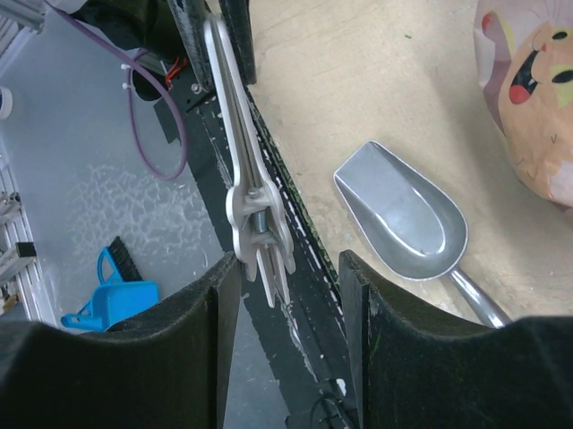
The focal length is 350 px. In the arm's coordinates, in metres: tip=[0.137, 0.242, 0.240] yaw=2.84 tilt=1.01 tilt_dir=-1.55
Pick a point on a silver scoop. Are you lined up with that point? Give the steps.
Silver scoop: pixel (414, 227)
Spot straight below the gripper: (394, 241)
Gap right in the image ≈ 0.018 m
Gap up in the image ≈ 0.013 m
Image right, in the arm's axes = (cos(yaw), sin(yaw)) = (cos(2.84), sin(2.84)) = (-0.955, 0.297)
Image up, in the arm's axes = (-sin(yaw), cos(yaw)) = (-0.297, -0.955)
Move = gap right · image right + gap up · image up = 0.018 · (-0.955, 0.297) + 0.013 · (-0.297, -0.955) = (-0.021, -0.007) m
New position = tip + move = (0.137, 0.242) + (-0.021, -0.007) = (0.116, 0.235) m
Length of the move = √((-0.021)² + (-0.007)²) = 0.022 m
Lined up (within 0.02 m)? 0.022 ≥ 0.02, so no
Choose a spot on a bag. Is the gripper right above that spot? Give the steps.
Bag: pixel (522, 36)
Spot straight below the gripper: (394, 241)
Gap right in the image ≈ 0.101 m
Gap up in the image ≈ 0.136 m
Image right, in the arm's axes = (cos(yaw), sin(yaw)) = (cos(2.84), sin(2.84)) = (-0.955, 0.297)
Image up, in the arm's axes = (-sin(yaw), cos(yaw)) = (-0.297, -0.955)
Move = gap right · image right + gap up · image up = 0.101 · (-0.955, 0.297) + 0.136 · (-0.297, -0.955) = (-0.137, -0.100) m
New position = tip + move = (0.137, 0.242) + (-0.137, -0.100) = (0.000, 0.142) m
Length of the move = √((-0.137)² + (-0.100)²) = 0.170 m
Lined up (within 0.02 m)? 0.170 ≥ 0.02, so no
